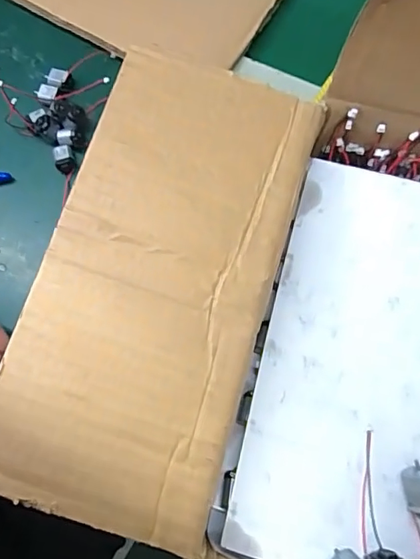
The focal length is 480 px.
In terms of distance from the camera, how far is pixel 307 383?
30.6 centimetres

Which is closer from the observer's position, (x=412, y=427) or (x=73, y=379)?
(x=73, y=379)

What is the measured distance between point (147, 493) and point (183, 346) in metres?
0.07

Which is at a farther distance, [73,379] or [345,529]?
[345,529]

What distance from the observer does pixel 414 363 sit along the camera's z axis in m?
0.32

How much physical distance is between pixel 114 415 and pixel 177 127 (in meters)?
0.16

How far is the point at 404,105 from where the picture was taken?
290mm

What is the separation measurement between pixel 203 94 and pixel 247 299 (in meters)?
0.12

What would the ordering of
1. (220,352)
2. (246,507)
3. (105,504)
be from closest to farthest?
(105,504) → (220,352) → (246,507)

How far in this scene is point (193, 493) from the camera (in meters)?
0.24

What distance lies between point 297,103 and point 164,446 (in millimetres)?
207

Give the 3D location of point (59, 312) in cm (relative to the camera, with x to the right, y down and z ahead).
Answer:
(-7.5, 1.6, 23.4)

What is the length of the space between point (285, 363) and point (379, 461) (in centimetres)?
7.6

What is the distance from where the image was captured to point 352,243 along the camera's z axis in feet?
1.07

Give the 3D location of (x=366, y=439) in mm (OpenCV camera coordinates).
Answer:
(90, 94, 297)

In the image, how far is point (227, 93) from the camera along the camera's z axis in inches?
11.13

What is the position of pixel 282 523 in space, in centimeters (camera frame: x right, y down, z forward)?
(3.9, 13.6, 27.8)

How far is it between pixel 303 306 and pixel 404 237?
0.264 ft

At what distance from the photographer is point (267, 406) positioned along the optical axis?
0.977ft

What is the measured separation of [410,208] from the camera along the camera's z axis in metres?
0.33

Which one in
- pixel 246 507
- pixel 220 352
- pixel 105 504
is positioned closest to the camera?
pixel 105 504

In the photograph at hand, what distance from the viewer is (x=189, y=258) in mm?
256

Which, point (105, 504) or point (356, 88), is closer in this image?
point (105, 504)
